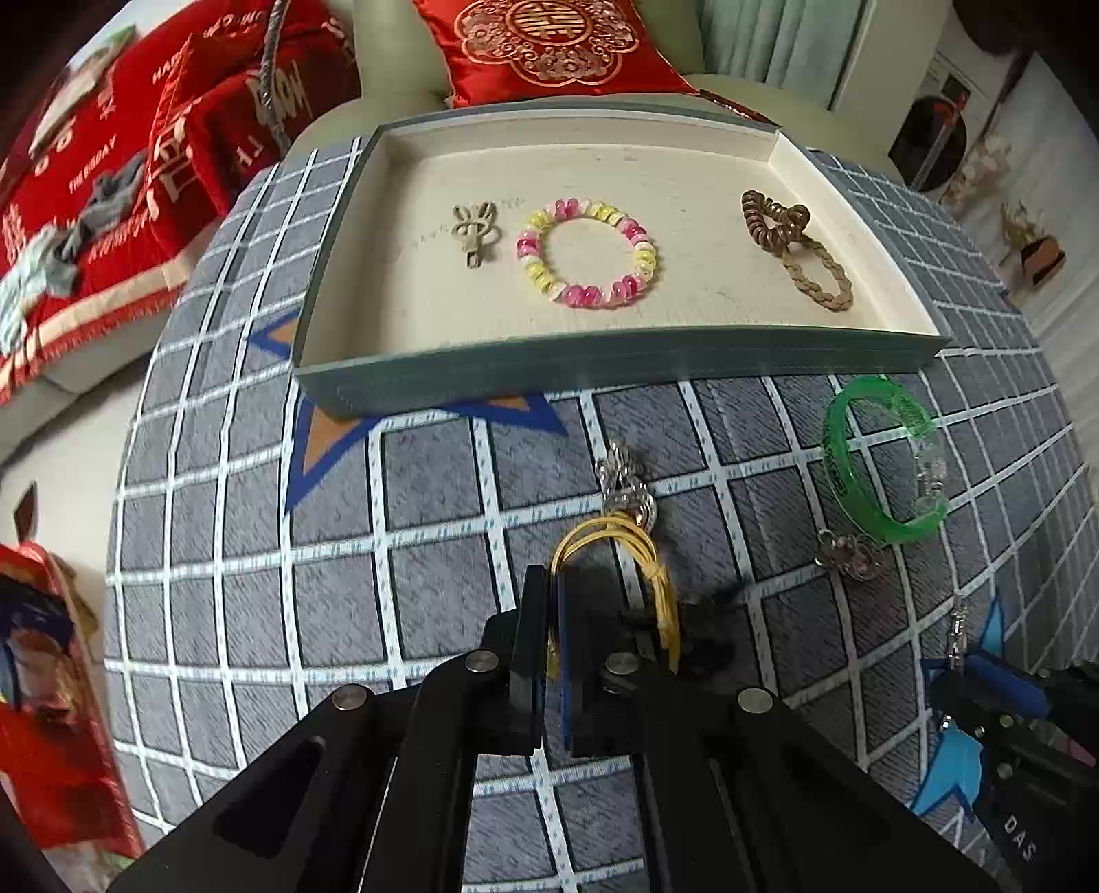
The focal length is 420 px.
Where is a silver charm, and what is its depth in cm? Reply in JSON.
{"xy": [624, 491], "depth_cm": 13.6}
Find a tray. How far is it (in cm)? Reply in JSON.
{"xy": [398, 330], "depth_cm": 15.9}
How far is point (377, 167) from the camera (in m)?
0.188
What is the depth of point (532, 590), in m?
0.106
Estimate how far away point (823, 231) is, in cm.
20.4
